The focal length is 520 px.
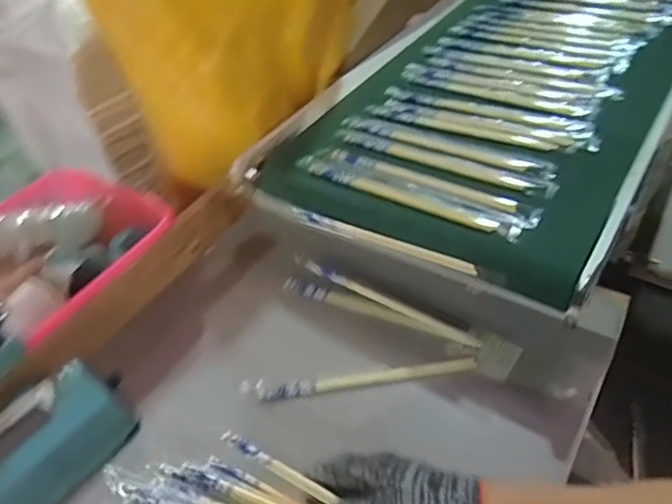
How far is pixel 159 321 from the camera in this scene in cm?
64.4

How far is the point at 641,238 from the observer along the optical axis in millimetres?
980

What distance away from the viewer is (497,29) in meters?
0.794

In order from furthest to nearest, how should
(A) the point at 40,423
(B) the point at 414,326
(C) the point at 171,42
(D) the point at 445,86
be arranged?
(D) the point at 445,86 > (C) the point at 171,42 > (B) the point at 414,326 > (A) the point at 40,423

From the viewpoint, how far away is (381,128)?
0.643m

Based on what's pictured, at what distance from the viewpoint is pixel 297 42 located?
2.260 feet

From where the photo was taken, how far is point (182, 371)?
626 mm

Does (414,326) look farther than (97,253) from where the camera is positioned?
No

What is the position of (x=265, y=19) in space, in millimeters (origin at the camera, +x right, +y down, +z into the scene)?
(-85, -285, 649)

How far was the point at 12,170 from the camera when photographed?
1.845m

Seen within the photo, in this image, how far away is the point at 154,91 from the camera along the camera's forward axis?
67.7cm

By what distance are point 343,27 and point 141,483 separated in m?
0.594

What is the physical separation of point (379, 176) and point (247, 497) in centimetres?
33.5

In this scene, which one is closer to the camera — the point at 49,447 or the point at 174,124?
the point at 49,447

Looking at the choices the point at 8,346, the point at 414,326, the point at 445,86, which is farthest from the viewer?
the point at 445,86

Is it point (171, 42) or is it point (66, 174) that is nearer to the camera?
point (171, 42)

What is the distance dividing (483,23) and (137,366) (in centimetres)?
70.8

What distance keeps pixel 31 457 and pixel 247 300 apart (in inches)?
10.00

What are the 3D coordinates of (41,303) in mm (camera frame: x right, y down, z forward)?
(-342, 60, 637)

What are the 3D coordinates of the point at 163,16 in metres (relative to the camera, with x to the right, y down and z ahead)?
(-0.195, -0.268, 0.610)

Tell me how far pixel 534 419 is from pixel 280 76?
52.6 centimetres

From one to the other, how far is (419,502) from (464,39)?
67.2 centimetres

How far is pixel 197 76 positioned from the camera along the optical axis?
0.659m
